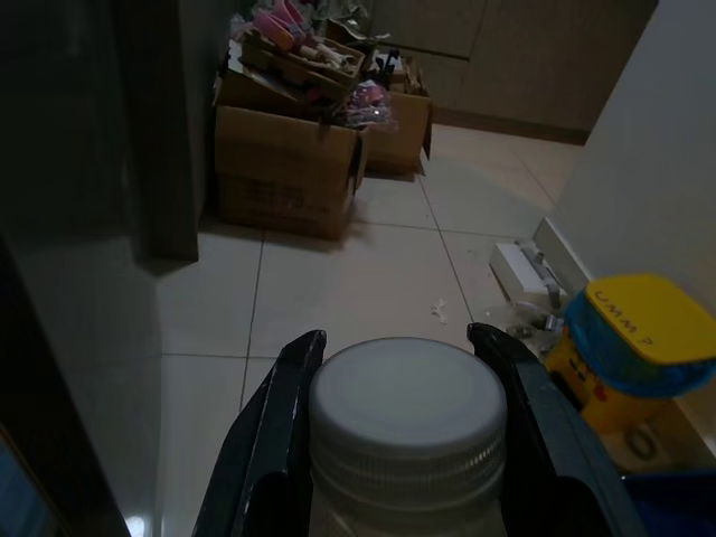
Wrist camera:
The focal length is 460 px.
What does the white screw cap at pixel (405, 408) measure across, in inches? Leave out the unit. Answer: 1.2
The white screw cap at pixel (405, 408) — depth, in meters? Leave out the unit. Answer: 0.074
